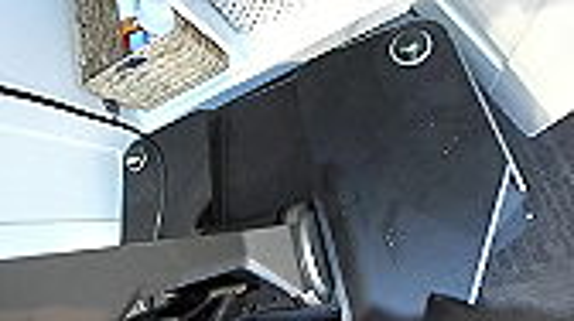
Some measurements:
How far away from the viewer does the surface at <210, 216> sit (millimeters)? No need to be exact. Say it as you would aloud.
Five hundred seven millimetres
From where the camera stands, is the surface at <401, 189> or the surface at <134, 227> closer?
The surface at <401, 189>
does the surface at <339, 35> exceed 2000 millimetres in distance from the camera
No
Guess how far the woven basket @ <148, 56> is from the lens. (Unit: millimeters) No need to be exact. Say it as you would aloud.
Six hundred seventy millimetres
how far away is the surface at <408, 230> from the camera in this shot
(Unit: millimeters) No need to be exact. Say it as you would aloud.
Three hundred seventy-six millimetres
Estimate the camera's range to the surface at <63, 128>. (Unit: millimeters) No need to be exact. Say it as you would aloud.
Six hundred eighty-one millimetres
